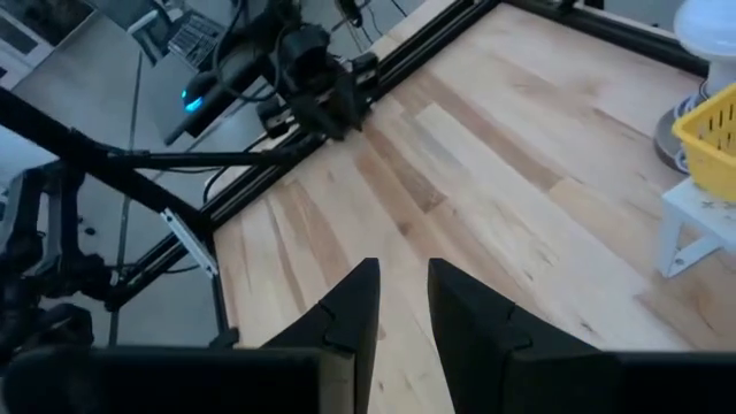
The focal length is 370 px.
Q1. If the hand keeps moving straight where it points, how far until the fingertips are level with the yellow bin at pixel 704,128?
A1. About 14.1 centimeters

Q2. Right or left: which way to slide the gripper toward the yellow bin at pixel 704,128?
A2. Right

